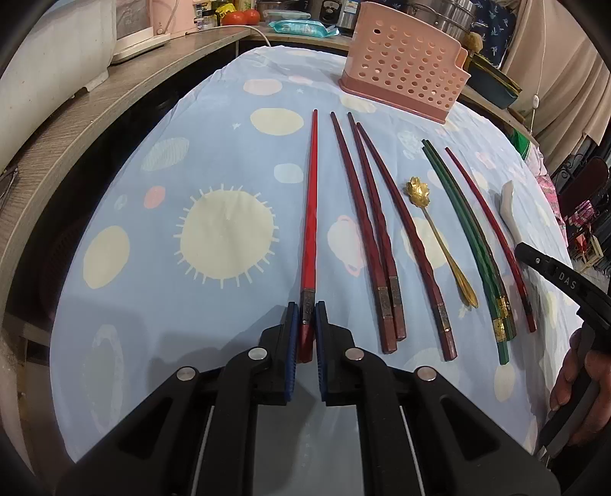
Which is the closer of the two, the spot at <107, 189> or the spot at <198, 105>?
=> spot at <107, 189>
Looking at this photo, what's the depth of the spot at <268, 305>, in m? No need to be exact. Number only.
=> 0.12
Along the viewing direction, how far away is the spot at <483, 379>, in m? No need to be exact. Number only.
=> 0.11
